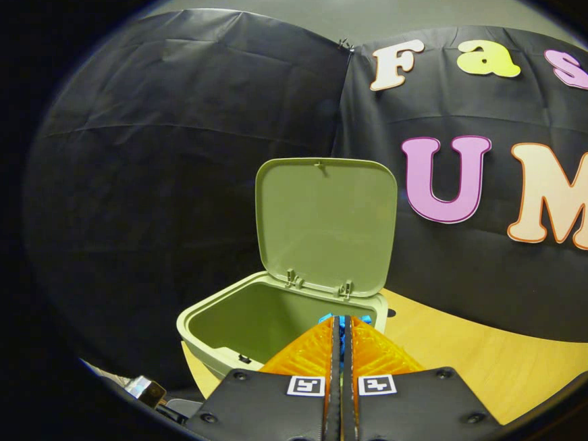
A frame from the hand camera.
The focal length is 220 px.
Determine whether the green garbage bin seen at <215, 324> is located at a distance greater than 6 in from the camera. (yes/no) Yes
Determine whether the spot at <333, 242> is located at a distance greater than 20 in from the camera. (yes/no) No
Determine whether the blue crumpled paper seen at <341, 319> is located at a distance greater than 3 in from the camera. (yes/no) Yes
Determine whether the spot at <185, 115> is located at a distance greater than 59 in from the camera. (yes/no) No
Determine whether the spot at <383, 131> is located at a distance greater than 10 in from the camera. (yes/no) Yes
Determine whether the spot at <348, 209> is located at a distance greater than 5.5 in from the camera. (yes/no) Yes
